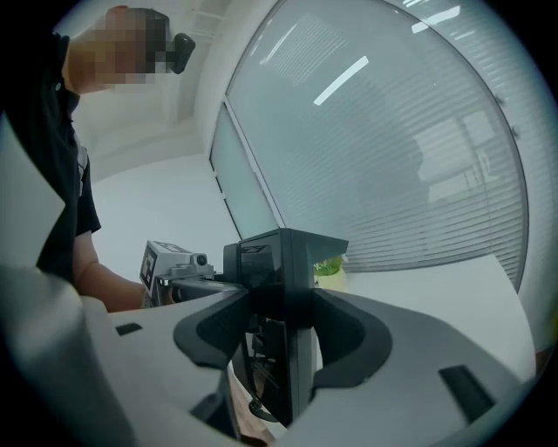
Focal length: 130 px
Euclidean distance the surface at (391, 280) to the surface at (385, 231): 18.6 centimetres
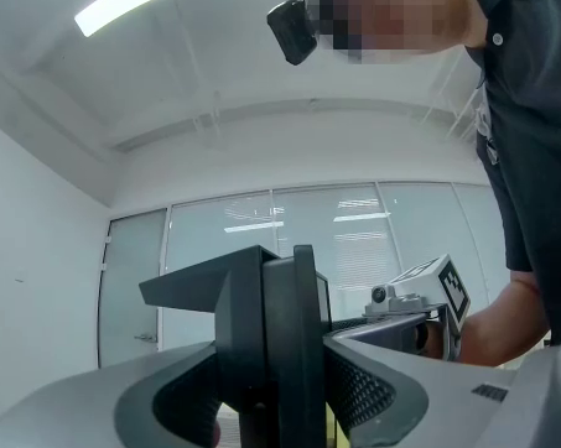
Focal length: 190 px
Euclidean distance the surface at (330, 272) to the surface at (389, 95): 229.3 centimetres
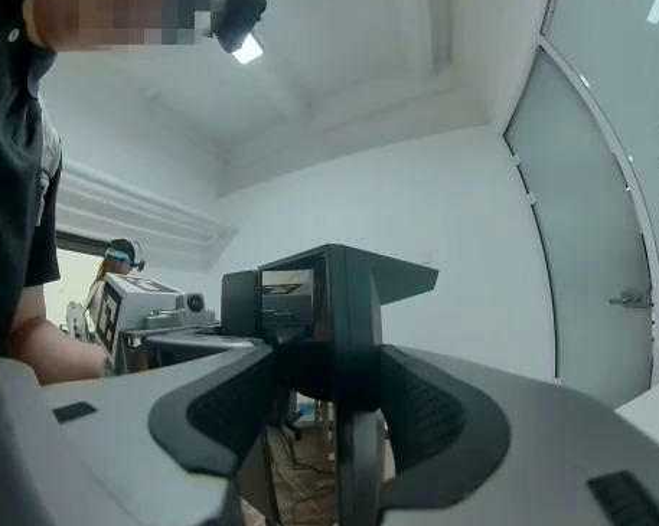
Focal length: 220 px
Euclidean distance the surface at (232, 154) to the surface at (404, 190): 234.9 centimetres
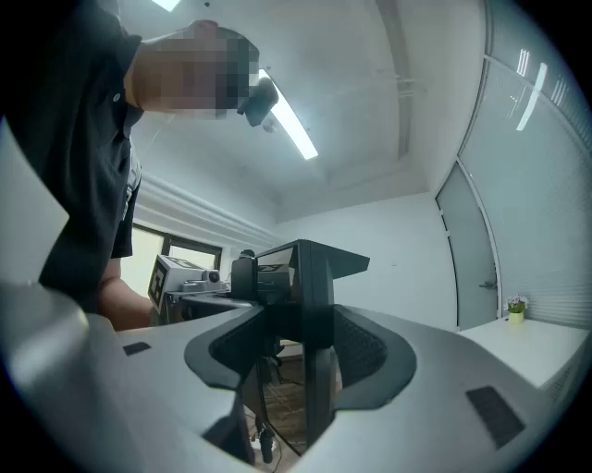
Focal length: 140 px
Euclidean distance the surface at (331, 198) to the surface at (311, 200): 46.0 centimetres
